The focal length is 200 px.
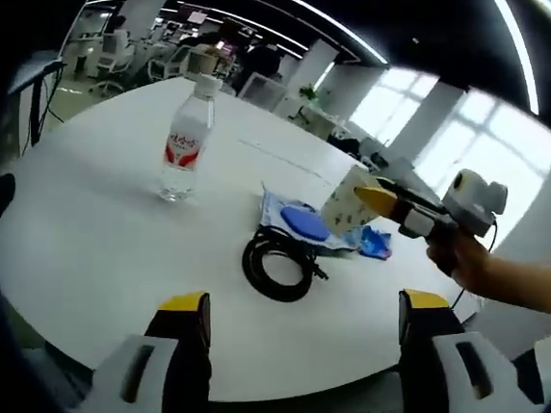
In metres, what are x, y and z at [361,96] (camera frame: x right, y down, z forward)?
(1.988, -2.649, 4.047)

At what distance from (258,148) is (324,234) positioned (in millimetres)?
332

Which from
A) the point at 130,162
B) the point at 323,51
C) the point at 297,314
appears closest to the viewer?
the point at 297,314

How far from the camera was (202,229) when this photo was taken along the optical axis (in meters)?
0.27

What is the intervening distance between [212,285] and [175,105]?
59.6 cm

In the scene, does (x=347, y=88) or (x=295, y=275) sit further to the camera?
(x=347, y=88)

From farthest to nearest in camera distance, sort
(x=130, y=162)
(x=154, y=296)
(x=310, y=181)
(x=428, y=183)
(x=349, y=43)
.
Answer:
(x=349, y=43)
(x=428, y=183)
(x=310, y=181)
(x=130, y=162)
(x=154, y=296)

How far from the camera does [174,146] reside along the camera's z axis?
0.728 ft

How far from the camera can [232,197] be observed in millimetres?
355

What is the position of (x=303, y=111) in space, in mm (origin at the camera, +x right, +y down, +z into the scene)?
(727, -2611, 5115)

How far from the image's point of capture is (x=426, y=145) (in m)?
2.29

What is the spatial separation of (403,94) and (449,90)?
105.9 cm

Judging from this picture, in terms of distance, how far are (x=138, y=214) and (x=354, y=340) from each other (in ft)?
1.14

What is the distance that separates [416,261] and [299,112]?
211.70 inches

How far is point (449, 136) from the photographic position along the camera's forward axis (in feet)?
6.34

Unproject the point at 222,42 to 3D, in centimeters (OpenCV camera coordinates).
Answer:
(-94.3, -258.8, 239.2)

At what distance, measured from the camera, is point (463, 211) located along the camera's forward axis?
15.6cm

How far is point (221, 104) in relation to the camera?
772mm

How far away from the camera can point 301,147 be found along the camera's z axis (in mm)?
807

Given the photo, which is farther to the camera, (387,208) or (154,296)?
(387,208)

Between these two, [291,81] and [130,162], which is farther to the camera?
[291,81]

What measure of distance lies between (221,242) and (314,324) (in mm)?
168

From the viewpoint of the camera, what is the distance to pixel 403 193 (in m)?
0.25
